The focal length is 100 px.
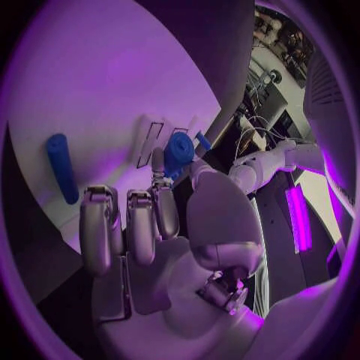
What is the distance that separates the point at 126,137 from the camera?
0.308ft

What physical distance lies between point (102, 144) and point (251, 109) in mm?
824

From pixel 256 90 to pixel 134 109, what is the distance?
155.7cm

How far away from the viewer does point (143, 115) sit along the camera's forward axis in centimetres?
9.2

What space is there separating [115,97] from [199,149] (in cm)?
41.0

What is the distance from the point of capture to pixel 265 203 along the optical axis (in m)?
1.991

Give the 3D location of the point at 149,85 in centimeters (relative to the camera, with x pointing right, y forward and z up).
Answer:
(-2.5, 7.2, 6.6)

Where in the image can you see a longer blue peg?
(61, 166)

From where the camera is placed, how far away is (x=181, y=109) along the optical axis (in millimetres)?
134

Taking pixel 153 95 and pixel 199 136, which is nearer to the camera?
pixel 153 95

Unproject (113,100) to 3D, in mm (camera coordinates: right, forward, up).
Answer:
(-48, 58, 47)

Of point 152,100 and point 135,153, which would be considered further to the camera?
point 135,153

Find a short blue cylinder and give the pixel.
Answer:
(178, 151)

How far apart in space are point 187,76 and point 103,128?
0.100 metres

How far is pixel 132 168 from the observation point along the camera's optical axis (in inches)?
5.45

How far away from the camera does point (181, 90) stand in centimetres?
10.7

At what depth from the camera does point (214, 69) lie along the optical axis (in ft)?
0.384

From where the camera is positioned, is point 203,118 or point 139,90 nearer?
point 139,90

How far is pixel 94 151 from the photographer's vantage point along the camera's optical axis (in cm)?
7.1
